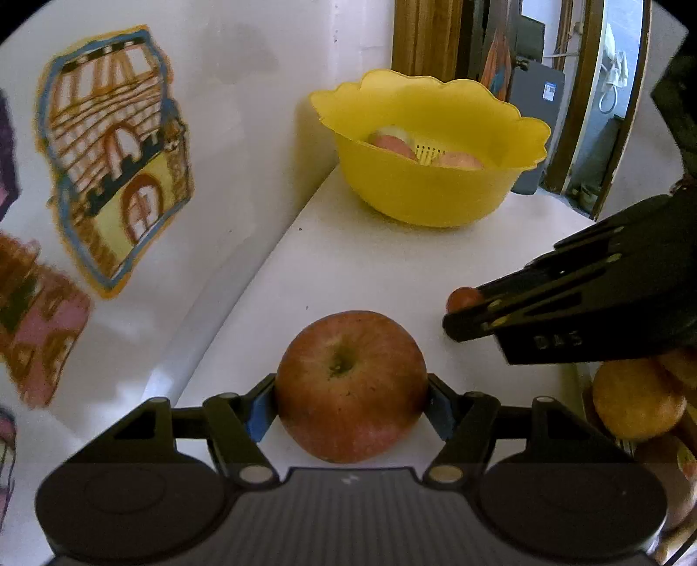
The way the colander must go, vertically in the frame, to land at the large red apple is down.
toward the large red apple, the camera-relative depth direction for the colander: closer
